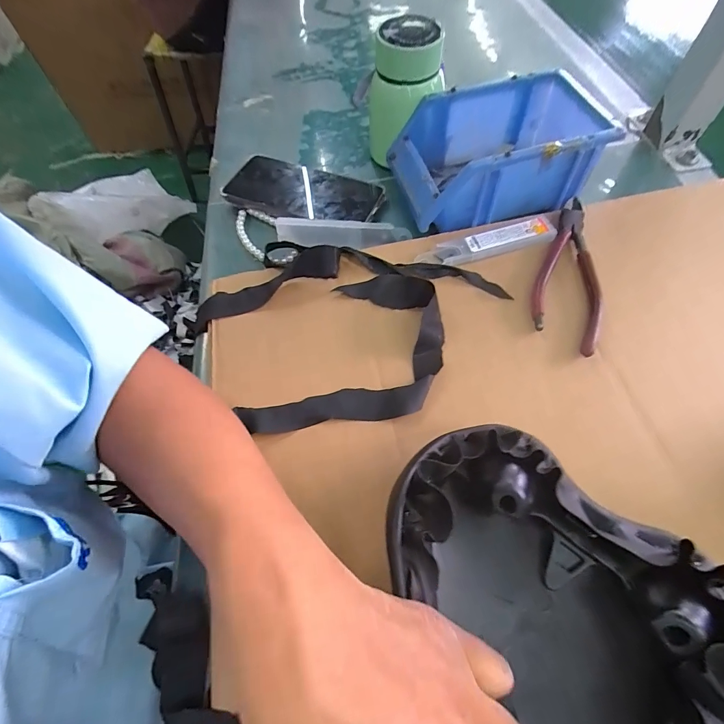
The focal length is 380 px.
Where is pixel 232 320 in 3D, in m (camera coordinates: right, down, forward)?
(-0.112, -0.036, 0.330)

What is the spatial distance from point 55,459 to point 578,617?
277 millimetres

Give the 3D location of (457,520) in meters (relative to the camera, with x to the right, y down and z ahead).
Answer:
(0.050, 0.083, 0.200)

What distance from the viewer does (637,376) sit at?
280 mm

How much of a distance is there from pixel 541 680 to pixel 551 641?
0.02m

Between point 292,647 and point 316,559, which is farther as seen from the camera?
point 316,559

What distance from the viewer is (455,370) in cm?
28.5

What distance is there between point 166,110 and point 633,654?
2.18 m

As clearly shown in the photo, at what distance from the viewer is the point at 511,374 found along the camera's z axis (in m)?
0.28

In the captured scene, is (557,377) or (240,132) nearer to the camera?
(557,377)

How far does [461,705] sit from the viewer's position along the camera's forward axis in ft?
0.45

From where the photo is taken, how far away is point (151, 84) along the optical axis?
155.4cm

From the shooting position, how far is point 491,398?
27.4 centimetres

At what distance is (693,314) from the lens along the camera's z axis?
31.1cm

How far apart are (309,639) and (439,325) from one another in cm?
22.7

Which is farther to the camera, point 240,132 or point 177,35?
point 177,35

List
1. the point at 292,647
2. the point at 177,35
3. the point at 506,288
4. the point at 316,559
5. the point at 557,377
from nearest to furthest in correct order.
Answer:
the point at 292,647 → the point at 316,559 → the point at 557,377 → the point at 506,288 → the point at 177,35

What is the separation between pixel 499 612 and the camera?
0.18m

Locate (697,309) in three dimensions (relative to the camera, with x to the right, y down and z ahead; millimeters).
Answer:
(277, -43, 315)

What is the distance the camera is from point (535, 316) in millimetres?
301

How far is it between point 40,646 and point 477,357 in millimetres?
299

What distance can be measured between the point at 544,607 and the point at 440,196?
30.7 centimetres

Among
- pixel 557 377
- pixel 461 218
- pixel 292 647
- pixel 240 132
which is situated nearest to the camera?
pixel 292 647
